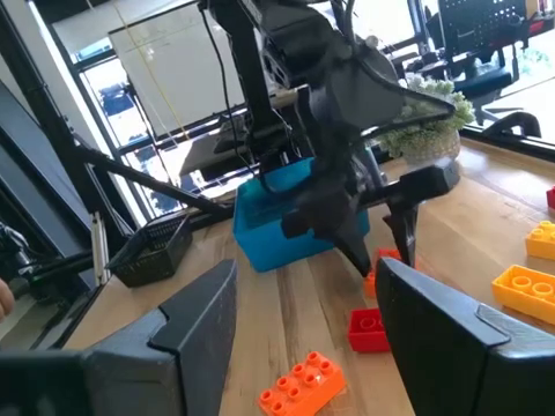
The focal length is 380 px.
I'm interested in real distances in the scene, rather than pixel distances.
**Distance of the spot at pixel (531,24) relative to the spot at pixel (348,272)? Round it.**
around 285 cm

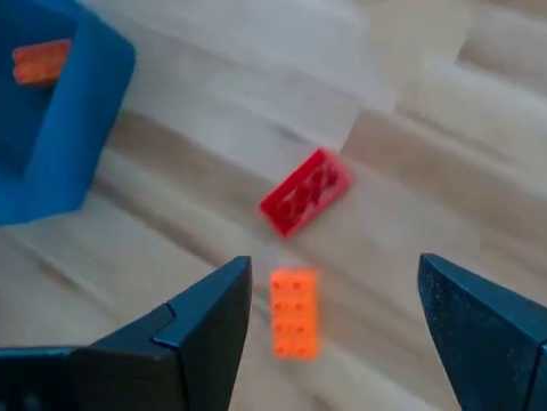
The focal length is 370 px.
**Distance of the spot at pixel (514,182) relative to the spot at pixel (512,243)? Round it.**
around 4 cm

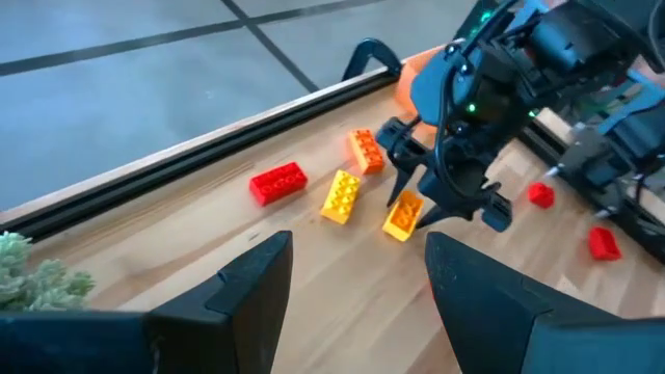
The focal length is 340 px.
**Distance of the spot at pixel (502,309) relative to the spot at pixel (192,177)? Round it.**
around 38 cm

